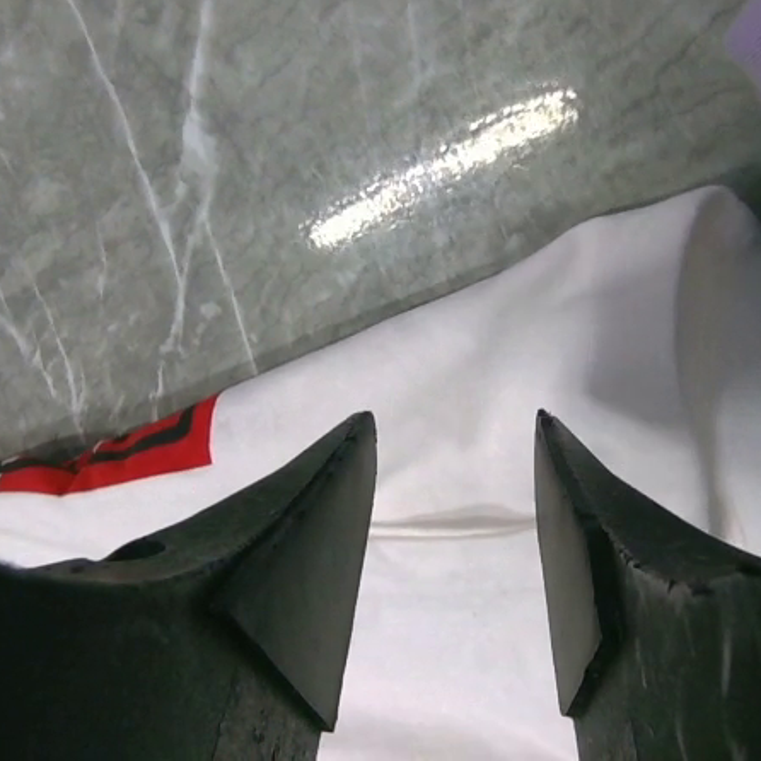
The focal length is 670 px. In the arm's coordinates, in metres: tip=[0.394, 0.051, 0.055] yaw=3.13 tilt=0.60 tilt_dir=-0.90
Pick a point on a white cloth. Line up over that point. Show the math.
White cloth: pixel (657, 326)
Where the gripper would land: (505, 373)
Gap right in the image ≈ 0.037 m
Gap up in the image ≈ 0.018 m
Image right, in the arm's axes = (cos(yaw), sin(yaw)) = (cos(3.13), sin(3.13)) = (-1.000, 0.012)
Image up, in the arm's axes = (-sin(yaw), cos(yaw)) = (-0.012, -1.000)
Move = gap right * image right + gap up * image up = 0.037 * (-1.000, 0.012) + 0.018 * (-0.012, -1.000) = (-0.037, -0.018) m
New position = tip + move = (0.394, 0.051) + (-0.037, -0.018) = (0.357, 0.033) m
Length of the move = sqrt((-0.037)^2 + (-0.018)^2) = 0.041 m
Lined up to begin with (within 0.02 m)? 0.041 >= 0.02, so no
